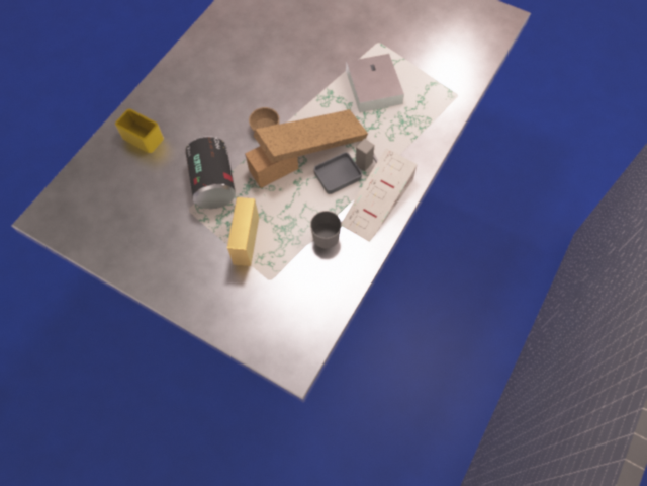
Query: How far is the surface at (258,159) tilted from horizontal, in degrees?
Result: About 0 degrees.
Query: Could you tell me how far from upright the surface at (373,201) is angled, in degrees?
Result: About 72 degrees.
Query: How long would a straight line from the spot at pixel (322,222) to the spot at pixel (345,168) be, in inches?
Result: About 4.8 in.
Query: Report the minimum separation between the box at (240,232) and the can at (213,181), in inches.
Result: About 1.0 in.
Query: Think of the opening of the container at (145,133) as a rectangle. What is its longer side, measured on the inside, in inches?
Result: About 2.5 in.
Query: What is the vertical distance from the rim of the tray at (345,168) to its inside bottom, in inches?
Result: About 0.5 in.
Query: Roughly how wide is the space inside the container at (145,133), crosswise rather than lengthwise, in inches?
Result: About 1.4 in.
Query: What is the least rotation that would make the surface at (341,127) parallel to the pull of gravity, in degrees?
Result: About 69 degrees.
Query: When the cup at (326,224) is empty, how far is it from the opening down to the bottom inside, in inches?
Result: About 1.6 in.
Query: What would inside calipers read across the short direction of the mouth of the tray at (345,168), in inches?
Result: About 2.2 in.
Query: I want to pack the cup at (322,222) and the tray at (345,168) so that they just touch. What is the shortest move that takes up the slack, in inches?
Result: About 2.3 in.
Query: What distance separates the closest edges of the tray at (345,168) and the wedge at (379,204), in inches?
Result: About 0.7 in.
